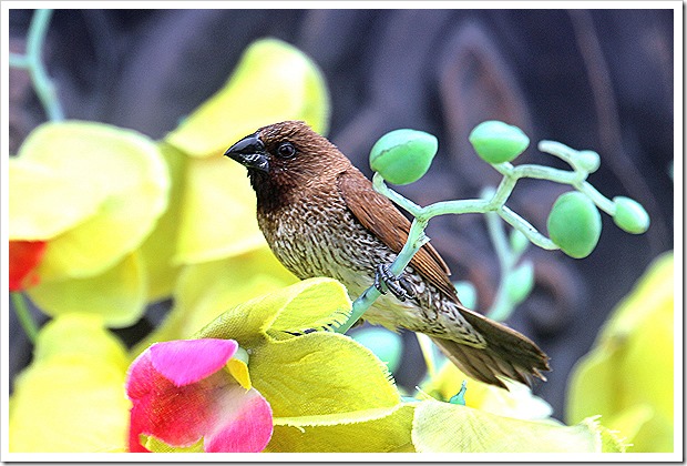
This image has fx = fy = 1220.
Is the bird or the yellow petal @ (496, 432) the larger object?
The bird
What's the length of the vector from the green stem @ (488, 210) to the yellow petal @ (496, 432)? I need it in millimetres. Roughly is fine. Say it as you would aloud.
Fifty-three millimetres
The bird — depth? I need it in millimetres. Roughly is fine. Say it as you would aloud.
Three hundred thirty-eight millimetres
